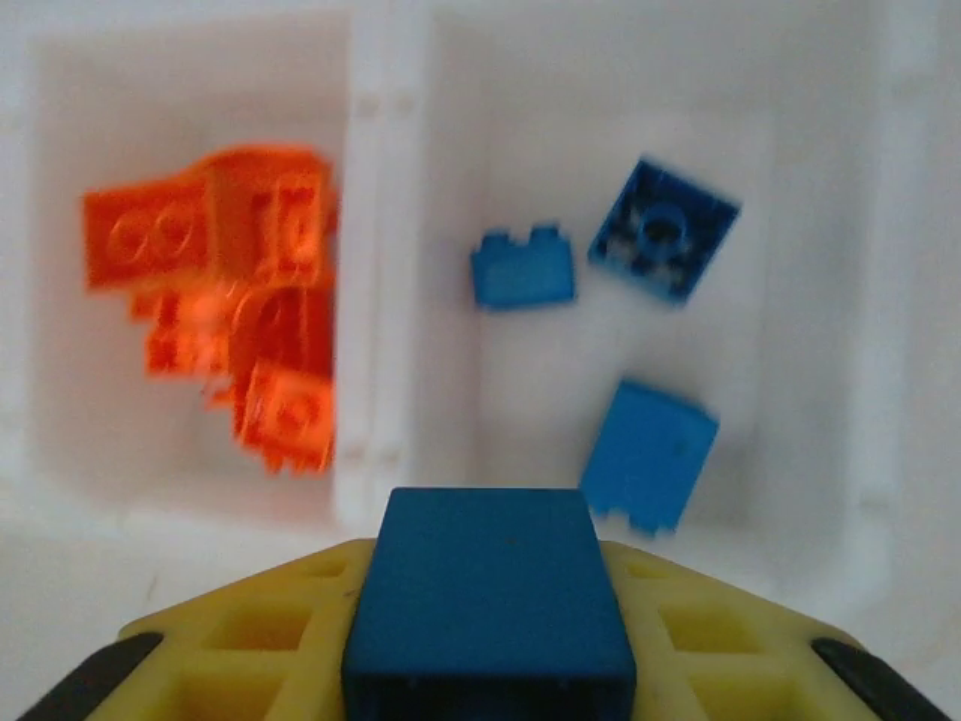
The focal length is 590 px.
Query: Placing cropped thumbnails of the blue brick near [655, 439] and the blue lego near [488, 615] side by side in their original left-to-right order, which would be at the left end, the blue lego near [488, 615] or the blue brick near [655, 439]?
Result: The blue lego.
Query: If a sheet slid horizontally across the camera's lens and covered the blue brick near [655, 439] before the blue lego near [488, 615], which side did it come in from, right or left?
Result: Right.
